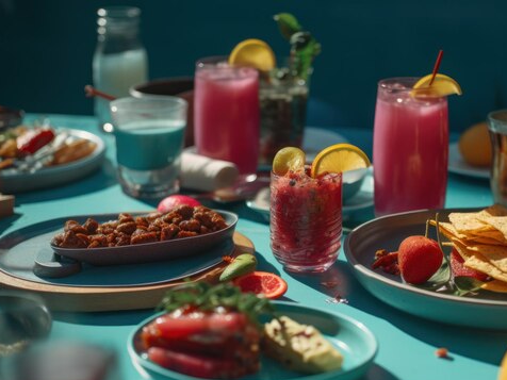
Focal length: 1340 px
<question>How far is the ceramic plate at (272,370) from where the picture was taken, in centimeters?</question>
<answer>108.6</answer>
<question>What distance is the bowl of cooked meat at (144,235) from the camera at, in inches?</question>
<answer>50.4</answer>
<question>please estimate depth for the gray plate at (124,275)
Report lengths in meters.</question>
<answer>1.263</answer>
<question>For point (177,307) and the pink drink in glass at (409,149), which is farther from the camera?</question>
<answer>pink drink in glass at (409,149)</answer>
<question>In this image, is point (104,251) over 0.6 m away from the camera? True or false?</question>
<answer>True.</answer>
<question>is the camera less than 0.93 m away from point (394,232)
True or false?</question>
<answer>False.</answer>
